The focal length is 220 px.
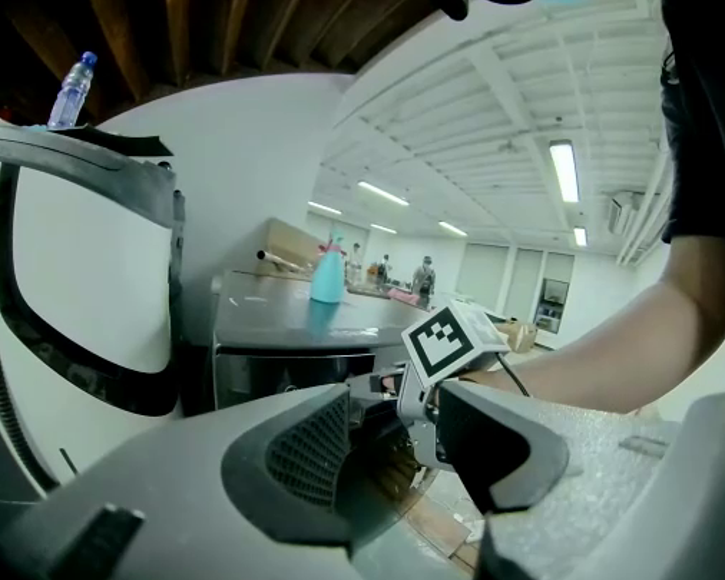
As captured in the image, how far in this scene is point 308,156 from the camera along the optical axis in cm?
161.7

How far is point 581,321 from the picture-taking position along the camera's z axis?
3286 millimetres

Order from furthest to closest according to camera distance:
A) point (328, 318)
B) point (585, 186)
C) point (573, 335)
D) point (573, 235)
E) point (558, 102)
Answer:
point (573, 335)
point (573, 235)
point (585, 186)
point (558, 102)
point (328, 318)

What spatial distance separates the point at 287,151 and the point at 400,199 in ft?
10.509

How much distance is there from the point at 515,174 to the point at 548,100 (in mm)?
1382

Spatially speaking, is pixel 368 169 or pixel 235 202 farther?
pixel 368 169

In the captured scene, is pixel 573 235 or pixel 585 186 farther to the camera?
pixel 573 235

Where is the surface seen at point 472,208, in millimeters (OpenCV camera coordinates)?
(2251, -1701, 3891)

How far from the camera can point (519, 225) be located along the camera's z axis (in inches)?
154.24

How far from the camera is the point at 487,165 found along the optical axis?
233.6 centimetres

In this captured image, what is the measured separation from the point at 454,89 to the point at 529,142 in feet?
2.855

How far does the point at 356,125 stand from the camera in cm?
234.5

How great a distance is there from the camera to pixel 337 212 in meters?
5.170

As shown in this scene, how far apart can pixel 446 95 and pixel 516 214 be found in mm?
3063

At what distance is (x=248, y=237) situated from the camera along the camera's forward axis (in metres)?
1.528

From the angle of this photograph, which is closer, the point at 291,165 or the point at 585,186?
the point at 291,165

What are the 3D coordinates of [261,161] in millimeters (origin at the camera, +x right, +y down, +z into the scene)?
(-778, -929, 1398)

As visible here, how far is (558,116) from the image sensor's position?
107.7 centimetres

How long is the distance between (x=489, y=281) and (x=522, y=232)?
4.642 feet

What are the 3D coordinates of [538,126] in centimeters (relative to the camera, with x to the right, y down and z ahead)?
(166.8, -160.6, 132.3)

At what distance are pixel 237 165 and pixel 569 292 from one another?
19.862 ft

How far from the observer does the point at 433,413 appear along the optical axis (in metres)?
0.178

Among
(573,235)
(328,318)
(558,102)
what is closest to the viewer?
(328,318)
